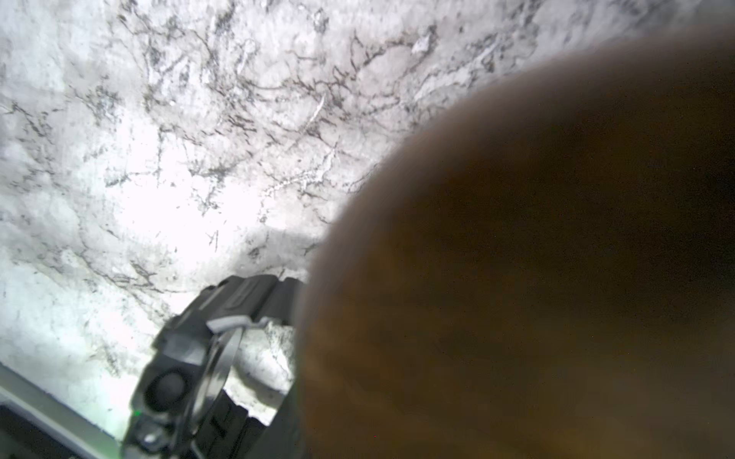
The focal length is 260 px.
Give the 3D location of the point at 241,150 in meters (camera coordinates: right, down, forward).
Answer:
(-0.050, -0.029, 0.110)

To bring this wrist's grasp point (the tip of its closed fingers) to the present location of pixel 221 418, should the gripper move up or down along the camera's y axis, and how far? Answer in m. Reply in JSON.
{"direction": "down", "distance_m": 0.024}

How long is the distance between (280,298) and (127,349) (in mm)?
112

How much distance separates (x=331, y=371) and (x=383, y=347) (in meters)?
0.019

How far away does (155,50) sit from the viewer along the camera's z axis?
0.377 feet

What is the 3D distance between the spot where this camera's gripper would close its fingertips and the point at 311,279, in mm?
36

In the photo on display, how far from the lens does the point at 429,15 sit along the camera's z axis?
8.6 cm

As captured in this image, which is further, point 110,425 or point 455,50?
point 110,425

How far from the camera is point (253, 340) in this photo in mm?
119

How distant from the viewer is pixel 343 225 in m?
0.101

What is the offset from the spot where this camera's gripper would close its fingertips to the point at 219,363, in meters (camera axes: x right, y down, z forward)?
(-0.051, -0.003, -0.002)

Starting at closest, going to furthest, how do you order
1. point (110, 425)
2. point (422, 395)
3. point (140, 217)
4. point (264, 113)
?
point (422, 395), point (264, 113), point (140, 217), point (110, 425)

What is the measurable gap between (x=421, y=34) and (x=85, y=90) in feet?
0.537

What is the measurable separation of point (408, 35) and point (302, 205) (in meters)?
0.069

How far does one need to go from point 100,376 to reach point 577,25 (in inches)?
10.48

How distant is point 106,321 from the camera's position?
0.468 ft

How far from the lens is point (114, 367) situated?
0.145m

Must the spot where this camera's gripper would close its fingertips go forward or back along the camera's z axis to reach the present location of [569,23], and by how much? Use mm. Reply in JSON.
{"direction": "back", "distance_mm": 18}

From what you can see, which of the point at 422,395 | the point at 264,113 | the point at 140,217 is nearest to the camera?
the point at 422,395

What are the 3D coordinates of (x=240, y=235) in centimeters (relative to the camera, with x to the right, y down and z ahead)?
(-5.2, 0.5, 11.4)

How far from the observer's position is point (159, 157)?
0.121 meters

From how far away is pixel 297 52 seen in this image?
99mm

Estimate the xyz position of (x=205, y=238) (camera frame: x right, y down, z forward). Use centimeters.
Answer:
(-7.1, 0.7, 11.9)

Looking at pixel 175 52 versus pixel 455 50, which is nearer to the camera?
pixel 455 50

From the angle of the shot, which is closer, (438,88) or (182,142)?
(438,88)

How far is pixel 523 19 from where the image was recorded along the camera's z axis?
8.0 cm

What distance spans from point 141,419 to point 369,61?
130 mm
